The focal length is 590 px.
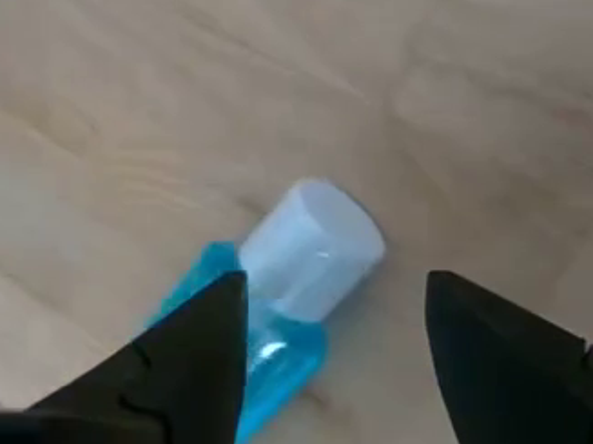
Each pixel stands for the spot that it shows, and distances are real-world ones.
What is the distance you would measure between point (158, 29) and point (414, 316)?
0.088 metres

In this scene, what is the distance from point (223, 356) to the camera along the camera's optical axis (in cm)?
8.1

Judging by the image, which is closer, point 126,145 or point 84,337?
point 126,145

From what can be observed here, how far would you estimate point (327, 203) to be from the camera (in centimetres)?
12.1

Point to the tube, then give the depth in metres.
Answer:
(276, 308), 0.121 metres

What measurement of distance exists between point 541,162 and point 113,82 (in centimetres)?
10.2

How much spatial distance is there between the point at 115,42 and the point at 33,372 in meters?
0.107

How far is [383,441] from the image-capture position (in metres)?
0.134

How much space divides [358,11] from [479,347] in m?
0.069

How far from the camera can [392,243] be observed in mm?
123

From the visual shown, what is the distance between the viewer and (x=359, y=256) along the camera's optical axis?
0.119 m

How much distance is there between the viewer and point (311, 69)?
0.123 meters

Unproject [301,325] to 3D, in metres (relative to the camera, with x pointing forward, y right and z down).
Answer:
(0.123, 0.001, 0.021)

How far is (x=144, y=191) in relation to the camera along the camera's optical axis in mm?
149

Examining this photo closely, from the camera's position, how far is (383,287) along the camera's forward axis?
12.6 centimetres

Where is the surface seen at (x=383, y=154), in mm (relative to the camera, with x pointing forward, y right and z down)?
(120, 18, -14)

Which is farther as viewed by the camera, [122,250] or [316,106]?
[122,250]

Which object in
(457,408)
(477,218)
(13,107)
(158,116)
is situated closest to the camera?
(457,408)
